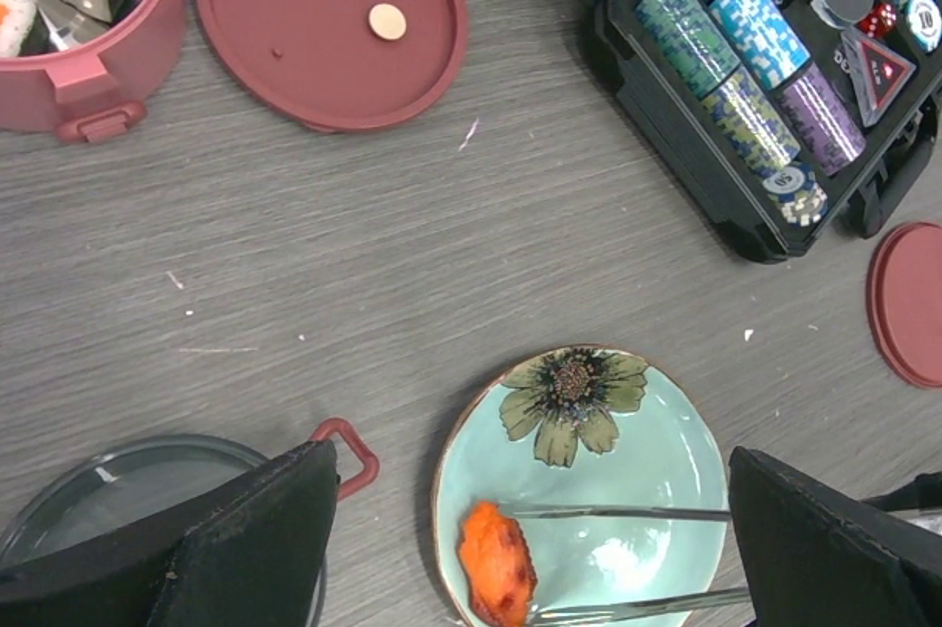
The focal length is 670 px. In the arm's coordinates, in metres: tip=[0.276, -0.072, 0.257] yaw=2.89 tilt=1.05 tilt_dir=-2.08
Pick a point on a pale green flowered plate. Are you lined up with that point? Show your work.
Pale green flowered plate: at (594, 414)
Spot straight below the gripper: (377, 455)
Error right in the image ≈ 0.142 m
Error up in the image ≈ 0.026 m
Image right, in the arm's axes = (cos(yaw), sin(yaw)) = (cos(2.89), sin(2.89)) = (-0.969, 0.249)
Image up, in the arm's axes = (-sin(yaw), cos(yaw)) = (-0.249, -0.969)
Move = error right × image right + error up × image up = 0.142 × (-0.969, 0.249) + 0.026 × (-0.249, -0.969) = (-0.144, 0.010) m
Target = tip + move = (0.276, -0.072) + (-0.144, 0.010) = (0.132, -0.062) m
Length of the move = √((-0.144)² + 0.010²) = 0.144 m
Lined up (within 0.02 m)? 0.144 ≥ 0.02, so no
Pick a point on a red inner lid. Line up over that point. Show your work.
Red inner lid: at (347, 81)
Spot straight below the gripper: (377, 455)
Error right in the image ≈ -0.016 m
Error up in the image ≈ 0.208 m
Image right, in the arm's axes = (cos(yaw), sin(yaw)) = (cos(2.89), sin(2.89)) = (-0.969, 0.249)
Image up, in the arm's axes = (-sin(yaw), cos(yaw)) = (-0.249, -0.969)
Move = error right × image right + error up × image up = -0.016 × (-0.969, 0.249) + 0.208 × (-0.249, -0.969) = (-0.036, -0.206) m
Target = tip + move = (0.276, -0.072) + (-0.036, -0.206) = (0.240, -0.278) m
Length of the move = √((-0.036)² + (-0.206)²) = 0.209 m
Lined up before the move (within 0.02 m)? 0.209 ≥ 0.02, so no
